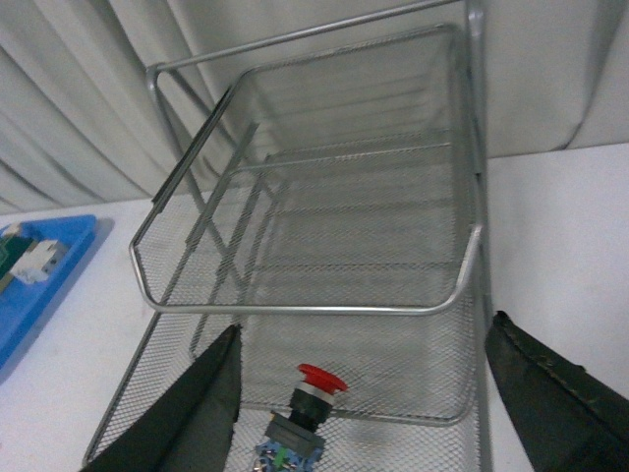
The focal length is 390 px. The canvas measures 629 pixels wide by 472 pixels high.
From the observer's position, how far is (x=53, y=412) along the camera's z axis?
461 mm

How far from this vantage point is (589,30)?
0.375 metres

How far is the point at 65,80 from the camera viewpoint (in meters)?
0.508

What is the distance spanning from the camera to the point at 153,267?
327 millimetres

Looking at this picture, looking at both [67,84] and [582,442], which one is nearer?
[582,442]

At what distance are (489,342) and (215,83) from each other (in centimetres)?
45.1

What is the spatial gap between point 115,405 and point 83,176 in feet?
1.674

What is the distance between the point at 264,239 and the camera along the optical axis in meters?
0.525

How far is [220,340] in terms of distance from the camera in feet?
0.301

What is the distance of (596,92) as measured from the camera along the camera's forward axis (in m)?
0.419

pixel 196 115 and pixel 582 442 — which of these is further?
pixel 196 115

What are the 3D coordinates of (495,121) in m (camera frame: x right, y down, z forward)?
(0.216, -0.143, 0.465)

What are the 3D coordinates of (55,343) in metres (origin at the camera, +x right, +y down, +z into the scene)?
(-0.356, 0.141, 0.531)

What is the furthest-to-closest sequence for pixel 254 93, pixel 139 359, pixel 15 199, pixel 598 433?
pixel 15 199 > pixel 254 93 > pixel 139 359 > pixel 598 433

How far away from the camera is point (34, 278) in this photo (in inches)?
24.04

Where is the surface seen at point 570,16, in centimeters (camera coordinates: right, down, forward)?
(24.2, -21.2, 36.7)

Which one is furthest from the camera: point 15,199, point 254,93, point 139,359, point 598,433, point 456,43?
point 15,199

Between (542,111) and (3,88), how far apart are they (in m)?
0.699

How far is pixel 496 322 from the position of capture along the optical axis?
9.3cm

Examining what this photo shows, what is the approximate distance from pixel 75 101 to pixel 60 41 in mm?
91

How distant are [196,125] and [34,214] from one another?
0.524 meters

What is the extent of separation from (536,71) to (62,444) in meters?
0.656

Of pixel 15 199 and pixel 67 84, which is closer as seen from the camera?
pixel 67 84
